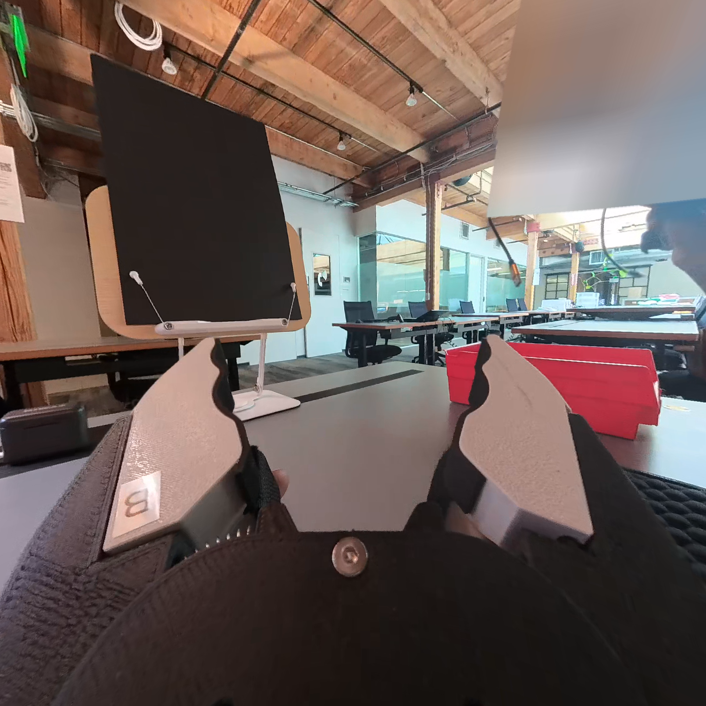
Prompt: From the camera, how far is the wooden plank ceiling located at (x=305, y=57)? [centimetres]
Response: 303.1 centimetres

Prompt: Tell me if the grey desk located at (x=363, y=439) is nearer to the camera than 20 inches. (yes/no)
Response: yes

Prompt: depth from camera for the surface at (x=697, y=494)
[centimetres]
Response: 24.9 centimetres

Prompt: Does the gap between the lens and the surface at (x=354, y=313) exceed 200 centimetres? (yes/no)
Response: yes

